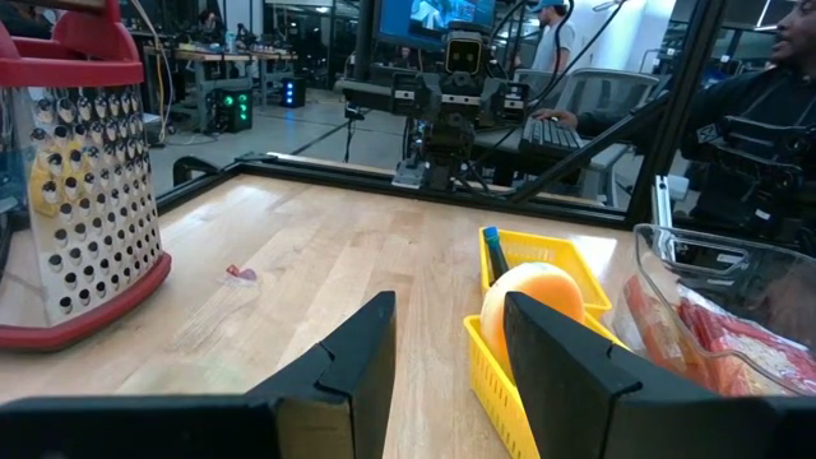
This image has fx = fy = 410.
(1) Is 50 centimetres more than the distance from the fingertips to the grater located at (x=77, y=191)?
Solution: Yep
